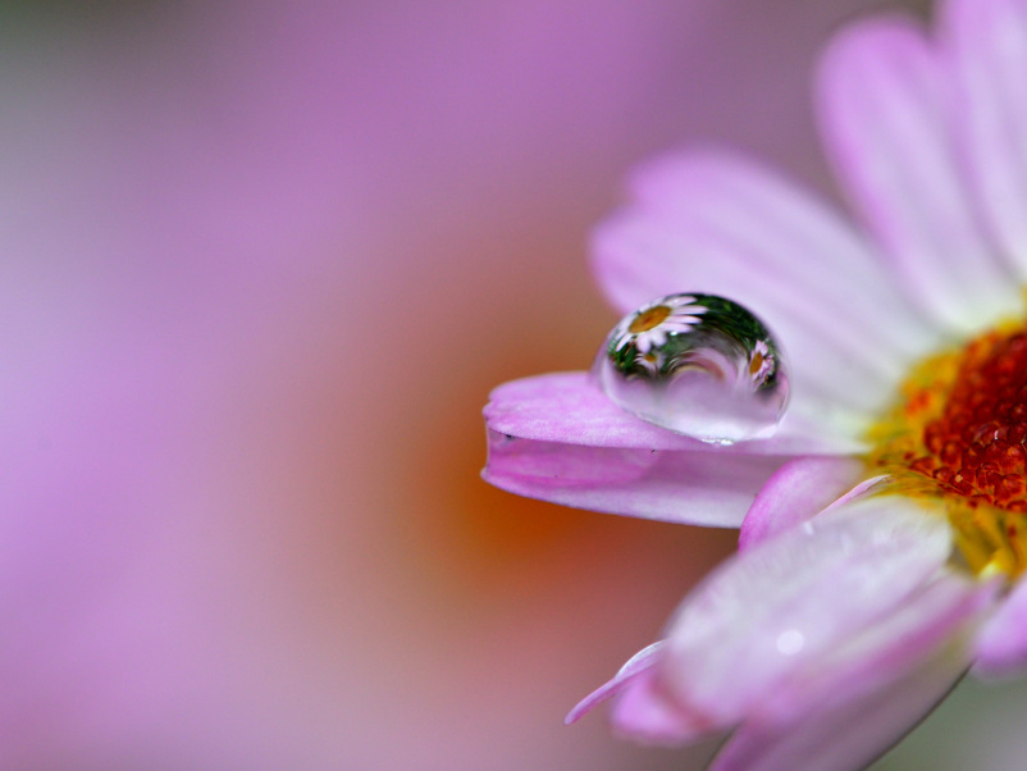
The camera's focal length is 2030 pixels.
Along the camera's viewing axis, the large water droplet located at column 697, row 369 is 2.1 in out.
